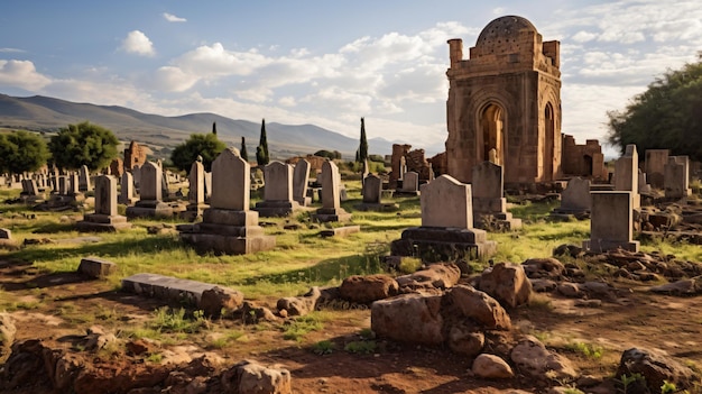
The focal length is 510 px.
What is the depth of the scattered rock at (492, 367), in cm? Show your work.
Opposite edges: (471, 368), (514, 373)
True size ~ 34.4 cm
Size in the image = sqrt((514 - 471)**2 + (373 - 368)**2) = 43 px
Depth = focal length * true size / size in the image = 510 * 34.4 / 43 = 408.0 cm
